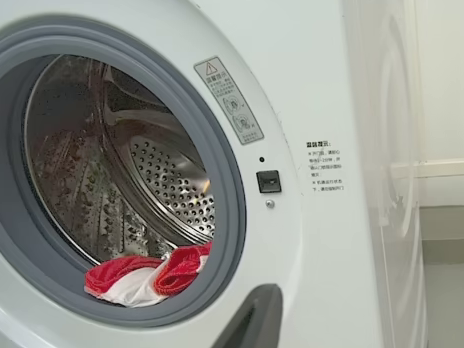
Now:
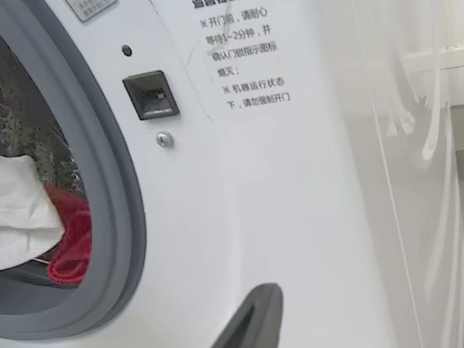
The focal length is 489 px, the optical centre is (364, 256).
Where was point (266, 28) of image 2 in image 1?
[338, 158]
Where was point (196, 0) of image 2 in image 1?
[308, 144]
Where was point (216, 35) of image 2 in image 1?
[314, 159]
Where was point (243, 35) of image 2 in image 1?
[327, 160]
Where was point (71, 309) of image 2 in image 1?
[172, 305]
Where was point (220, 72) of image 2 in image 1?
[312, 174]
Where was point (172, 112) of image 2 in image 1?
[278, 190]
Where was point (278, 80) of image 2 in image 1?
[339, 180]
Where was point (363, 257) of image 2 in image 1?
[368, 272]
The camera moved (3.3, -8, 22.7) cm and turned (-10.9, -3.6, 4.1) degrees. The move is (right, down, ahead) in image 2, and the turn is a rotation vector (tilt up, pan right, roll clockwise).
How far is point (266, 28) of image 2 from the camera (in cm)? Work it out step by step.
Match in image 1: (338, 158)
Lens distortion: small
Corrected for the turn = (338, 158) rotated by (10.9, 3.6, -4.1) degrees = (357, 58)
Parallax in x = 357 − 266 = 91 px
Pixels from centre = 357 − 364 = -7 px
Depth = (focal length × move right − pixels from centre × move ahead) / parallax = (489 × 3.3 − (-7) × 22.7) / 91 = (1613.7 − (-158.9)) / 91 = 1772.6 / 91 = 19.5 cm
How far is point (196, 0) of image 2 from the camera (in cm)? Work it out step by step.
Match in image 1: (308, 144)
Lens distortion: small
Corrected for the turn = (308, 144) rotated by (10.9, 3.6, -4.1) degrees = (325, 45)
Parallax in x = 325 − 196 = 129 px
Pixels from centre = 325 − 364 = -39 px
Depth = (focal length × move right − pixels from centre × move ahead) / parallax = (489 × 3.3 − (-39) × 22.7) / 129 = (1613.7 − (-885.3)) / 129 = 2499 / 129 = 19.4 cm
